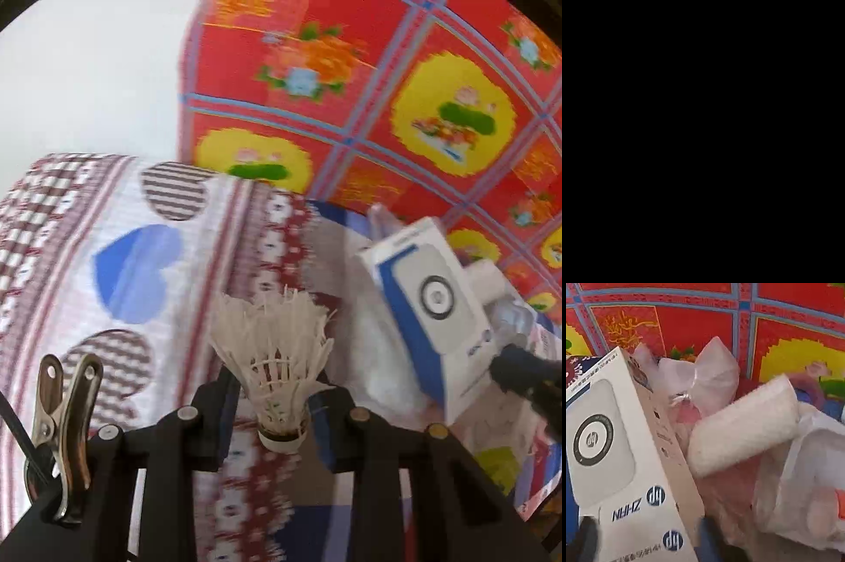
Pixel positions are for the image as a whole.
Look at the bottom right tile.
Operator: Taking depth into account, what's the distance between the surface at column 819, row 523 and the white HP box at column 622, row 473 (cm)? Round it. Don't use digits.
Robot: twelve centimetres
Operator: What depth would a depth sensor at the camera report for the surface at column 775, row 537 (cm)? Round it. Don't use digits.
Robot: eighteen centimetres
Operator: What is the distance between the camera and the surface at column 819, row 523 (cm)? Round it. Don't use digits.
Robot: fifteen centimetres
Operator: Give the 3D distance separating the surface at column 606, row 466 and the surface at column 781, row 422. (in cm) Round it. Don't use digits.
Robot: ten centimetres
